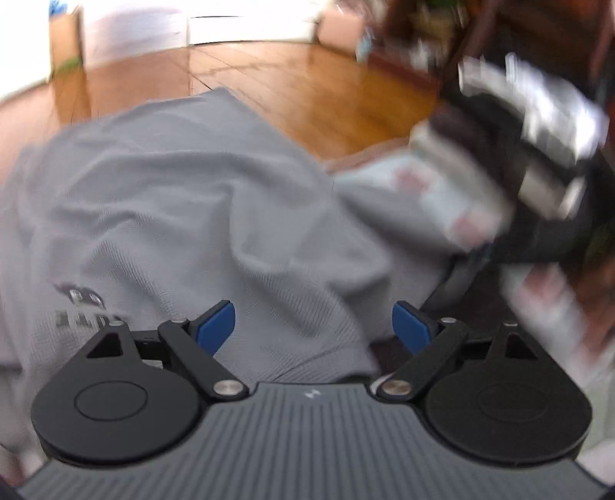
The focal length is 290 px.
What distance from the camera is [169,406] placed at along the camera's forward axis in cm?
5.1

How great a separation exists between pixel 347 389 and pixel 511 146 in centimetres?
50.1

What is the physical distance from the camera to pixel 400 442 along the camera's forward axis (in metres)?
0.045

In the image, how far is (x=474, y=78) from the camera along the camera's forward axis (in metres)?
0.408

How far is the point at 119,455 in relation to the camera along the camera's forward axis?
3.4cm

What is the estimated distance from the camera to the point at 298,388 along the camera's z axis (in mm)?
63

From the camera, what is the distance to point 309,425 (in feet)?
0.166

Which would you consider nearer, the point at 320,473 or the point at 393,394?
the point at 320,473

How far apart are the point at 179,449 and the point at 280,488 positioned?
0.069 feet

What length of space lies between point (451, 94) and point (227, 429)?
2.036 feet

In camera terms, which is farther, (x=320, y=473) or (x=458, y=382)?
(x=458, y=382)

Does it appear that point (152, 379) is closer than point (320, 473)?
No

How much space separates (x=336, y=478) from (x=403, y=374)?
1.43 inches

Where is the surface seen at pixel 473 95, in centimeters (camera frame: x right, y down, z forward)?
(30.1, -27.6, 41.2)

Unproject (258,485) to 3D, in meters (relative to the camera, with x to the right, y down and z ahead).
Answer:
(-0.009, 0.040, 0.035)

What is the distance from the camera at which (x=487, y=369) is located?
0.062m

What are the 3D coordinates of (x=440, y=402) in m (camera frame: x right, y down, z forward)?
(0.030, 0.036, 0.054)

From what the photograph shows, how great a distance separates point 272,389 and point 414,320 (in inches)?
2.85

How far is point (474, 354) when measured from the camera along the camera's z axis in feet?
0.266

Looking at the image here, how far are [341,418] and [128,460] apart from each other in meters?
0.045

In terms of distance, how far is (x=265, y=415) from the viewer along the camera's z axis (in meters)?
0.053
